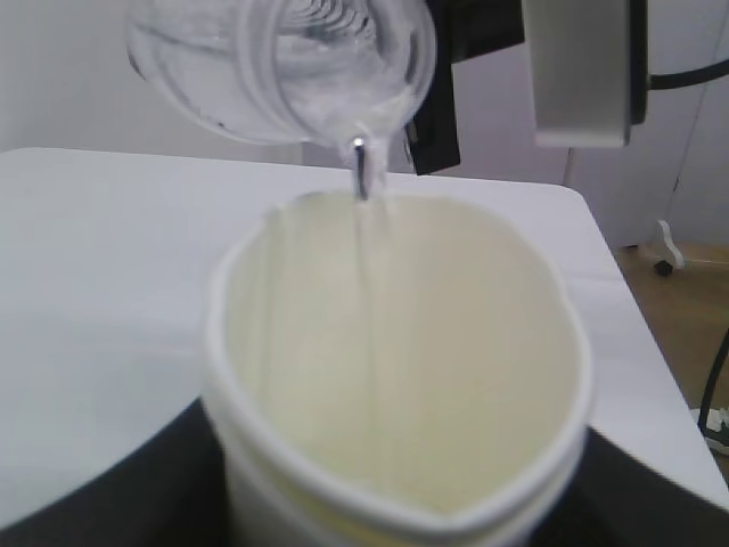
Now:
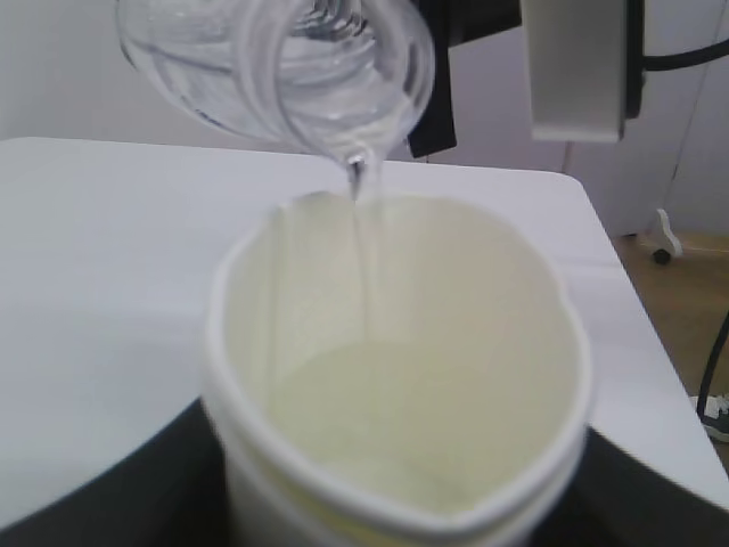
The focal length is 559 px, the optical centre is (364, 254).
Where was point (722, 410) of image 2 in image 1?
[725, 423]
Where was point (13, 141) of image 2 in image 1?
[17, 150]
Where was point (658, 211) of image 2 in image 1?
[660, 222]
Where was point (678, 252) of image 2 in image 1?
[679, 264]
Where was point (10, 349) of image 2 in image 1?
[11, 355]
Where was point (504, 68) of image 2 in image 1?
[505, 81]
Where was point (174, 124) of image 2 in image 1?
[178, 134]
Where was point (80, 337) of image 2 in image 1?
[81, 345]
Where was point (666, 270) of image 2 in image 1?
[668, 282]
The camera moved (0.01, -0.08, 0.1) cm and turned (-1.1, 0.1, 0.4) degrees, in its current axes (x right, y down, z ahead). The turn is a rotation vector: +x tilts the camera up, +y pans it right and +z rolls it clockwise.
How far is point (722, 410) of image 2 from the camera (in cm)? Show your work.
Same point in image 1: (725, 423)
Lens distortion: small
Corrected for the turn = (725, 423) rotated by (1.1, -0.1, -0.4) degrees = (723, 409)
Shift in x = 723 - 722 = 1 px, too small to triangulate
Estimated depth ~ 115.9 cm
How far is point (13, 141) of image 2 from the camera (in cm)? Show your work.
Same point in image 1: (17, 150)
Lens distortion: small
Corrected for the turn = (17, 150) rotated by (1.1, -0.1, -0.4) degrees = (14, 141)
Shift in x = 14 - 13 = 1 px, too small to triangulate
Estimated depth ~ 58.2 cm
